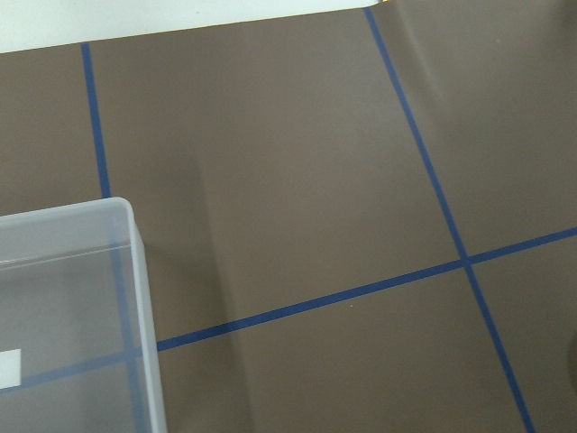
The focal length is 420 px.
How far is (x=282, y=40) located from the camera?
0.595 m

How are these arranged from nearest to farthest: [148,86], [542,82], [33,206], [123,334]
[123,334], [33,206], [148,86], [542,82]

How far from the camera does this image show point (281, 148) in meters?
0.538

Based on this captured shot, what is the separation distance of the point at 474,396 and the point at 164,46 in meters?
0.579

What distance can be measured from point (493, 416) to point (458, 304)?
12.6 centimetres

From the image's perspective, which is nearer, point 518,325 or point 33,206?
point 33,206

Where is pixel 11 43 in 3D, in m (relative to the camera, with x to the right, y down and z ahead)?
(-0.350, -0.221, 0.526)

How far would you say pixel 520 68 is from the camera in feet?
2.145

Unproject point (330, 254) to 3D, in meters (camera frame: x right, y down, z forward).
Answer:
(0.049, 0.043, 0.500)

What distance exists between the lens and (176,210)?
488mm

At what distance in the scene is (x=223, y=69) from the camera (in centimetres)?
56.4

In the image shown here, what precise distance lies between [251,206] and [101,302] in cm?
19.4

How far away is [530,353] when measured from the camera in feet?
1.641

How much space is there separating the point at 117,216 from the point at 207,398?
0.669 feet

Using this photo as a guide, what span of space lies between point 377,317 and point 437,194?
18.6cm

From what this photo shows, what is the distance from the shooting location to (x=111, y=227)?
43.2 centimetres

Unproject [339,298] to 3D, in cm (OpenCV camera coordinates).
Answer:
(5.8, 9.1, 48.2)

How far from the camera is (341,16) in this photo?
0.626 metres

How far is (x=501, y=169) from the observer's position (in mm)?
585

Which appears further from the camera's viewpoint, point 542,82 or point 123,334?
point 542,82

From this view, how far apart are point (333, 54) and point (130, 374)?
0.486 metres

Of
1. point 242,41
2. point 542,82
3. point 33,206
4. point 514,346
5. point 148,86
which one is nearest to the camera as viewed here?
point 33,206

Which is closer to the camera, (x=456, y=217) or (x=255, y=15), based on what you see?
(x=456, y=217)
